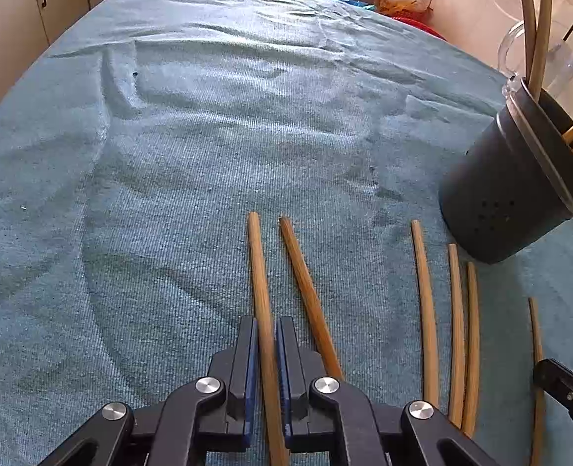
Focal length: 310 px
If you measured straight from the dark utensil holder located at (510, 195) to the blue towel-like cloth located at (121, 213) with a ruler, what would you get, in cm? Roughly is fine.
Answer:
20
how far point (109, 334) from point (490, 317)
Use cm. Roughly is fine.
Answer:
21
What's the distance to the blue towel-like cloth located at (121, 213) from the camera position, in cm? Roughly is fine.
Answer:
14
